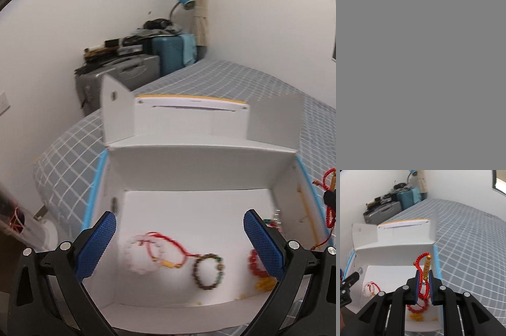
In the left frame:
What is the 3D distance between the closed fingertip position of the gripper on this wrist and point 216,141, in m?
0.14

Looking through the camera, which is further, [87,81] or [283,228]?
[87,81]

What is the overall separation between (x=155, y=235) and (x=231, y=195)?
0.563 feet

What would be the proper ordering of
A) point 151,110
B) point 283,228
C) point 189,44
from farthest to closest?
point 189,44 → point 151,110 → point 283,228

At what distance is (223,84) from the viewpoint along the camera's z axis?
2.475ft

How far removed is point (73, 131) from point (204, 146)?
43.8 centimetres

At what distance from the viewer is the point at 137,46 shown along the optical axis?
0.69 meters

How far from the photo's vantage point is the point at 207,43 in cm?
94.5

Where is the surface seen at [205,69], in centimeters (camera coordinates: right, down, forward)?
(23.4, -64.2, 86.8)

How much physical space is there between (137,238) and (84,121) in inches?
17.10

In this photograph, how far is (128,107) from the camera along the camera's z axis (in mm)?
356

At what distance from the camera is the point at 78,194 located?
0.31 meters

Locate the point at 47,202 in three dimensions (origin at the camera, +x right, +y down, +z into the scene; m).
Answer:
(-0.329, 0.092, 0.332)

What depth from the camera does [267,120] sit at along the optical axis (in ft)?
1.07

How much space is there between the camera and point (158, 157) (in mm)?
243

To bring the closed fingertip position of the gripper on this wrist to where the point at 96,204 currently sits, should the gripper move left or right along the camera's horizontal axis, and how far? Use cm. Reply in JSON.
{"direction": "left", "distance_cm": 9.7}

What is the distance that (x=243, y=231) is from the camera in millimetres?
255

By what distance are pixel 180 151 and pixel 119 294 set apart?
256 mm

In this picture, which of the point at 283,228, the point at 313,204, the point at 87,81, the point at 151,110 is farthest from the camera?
the point at 87,81

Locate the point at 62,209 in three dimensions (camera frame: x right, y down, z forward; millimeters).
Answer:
(-242, 93, 297)

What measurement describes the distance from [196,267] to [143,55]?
39.82 inches

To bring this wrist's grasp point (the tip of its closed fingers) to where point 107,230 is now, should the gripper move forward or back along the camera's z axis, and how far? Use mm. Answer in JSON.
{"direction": "back", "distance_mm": 32}

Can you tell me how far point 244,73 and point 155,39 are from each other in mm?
611

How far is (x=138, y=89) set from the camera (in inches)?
26.70

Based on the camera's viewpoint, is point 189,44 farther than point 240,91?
Yes

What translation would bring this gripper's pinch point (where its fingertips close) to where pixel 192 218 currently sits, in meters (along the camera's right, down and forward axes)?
(0.034, 0.056, 0.148)

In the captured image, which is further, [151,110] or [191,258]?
[151,110]
